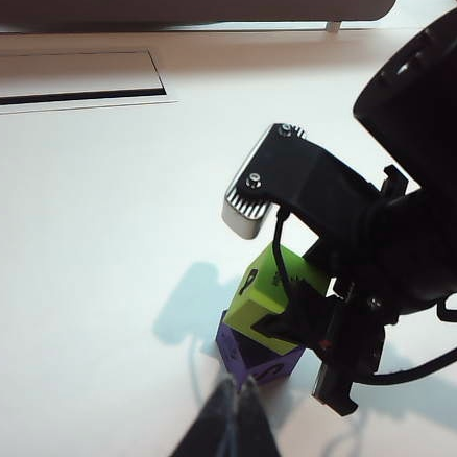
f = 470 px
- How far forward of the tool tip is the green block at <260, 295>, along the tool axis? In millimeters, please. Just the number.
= 179
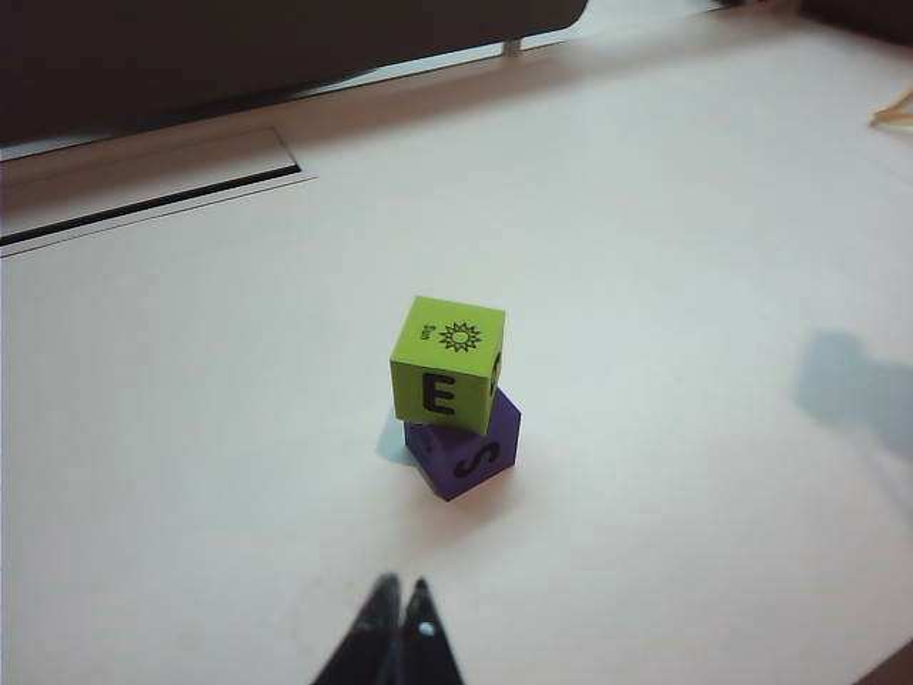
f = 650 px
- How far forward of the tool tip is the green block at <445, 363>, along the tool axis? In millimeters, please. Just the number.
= 213
